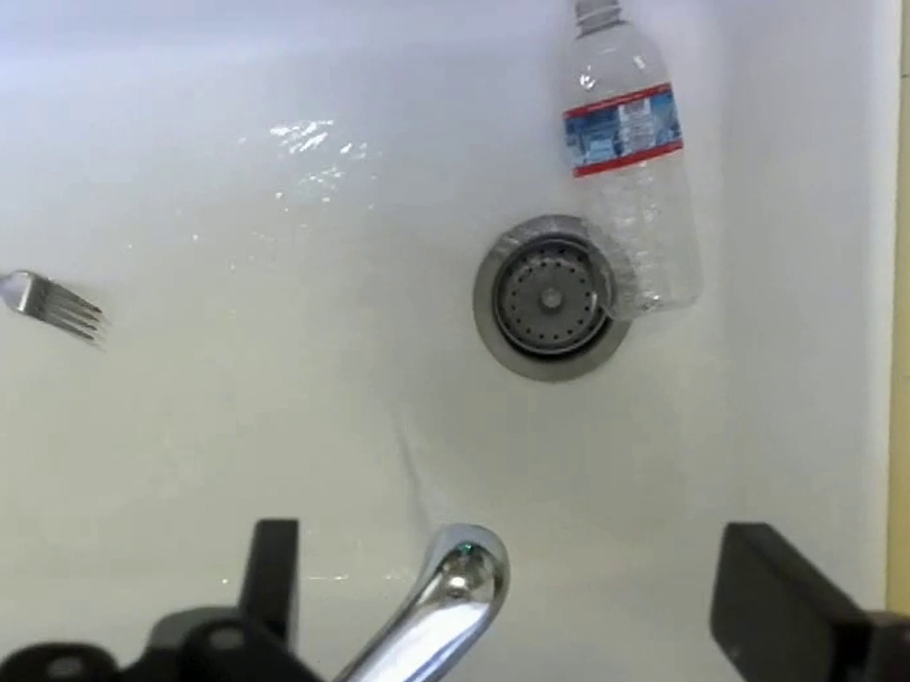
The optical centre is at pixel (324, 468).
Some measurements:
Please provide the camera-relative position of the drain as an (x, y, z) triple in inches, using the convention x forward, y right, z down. 25.7, 6.0, -4.9
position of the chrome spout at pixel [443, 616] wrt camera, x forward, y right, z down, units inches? 12.2, 1.5, 1.9
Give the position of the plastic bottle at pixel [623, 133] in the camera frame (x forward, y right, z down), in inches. 22.8, 7.1, -8.0
